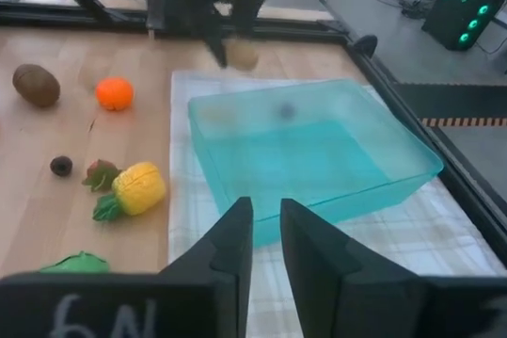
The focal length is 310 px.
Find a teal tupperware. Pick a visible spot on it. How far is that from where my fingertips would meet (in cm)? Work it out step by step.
Where the fingertips would meet: pixel (264, 217), depth ≈ 10.9 cm
Teal tupperware: pixel (306, 143), depth ≈ 44.3 cm
Forward = object depth - fingertip depth = 44.3 - 10.9 = 33.4 cm
Right of the fingertips ≈ 9.3 cm
Down from the fingertips ≈ -5.0 cm
Distance = √(forward² + right² + down²) = √(33.4² + 9.3² + (-5.0)²) = 35.0 cm
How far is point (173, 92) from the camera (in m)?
0.479
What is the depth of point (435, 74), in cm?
229.7
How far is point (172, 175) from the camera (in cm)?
36.9
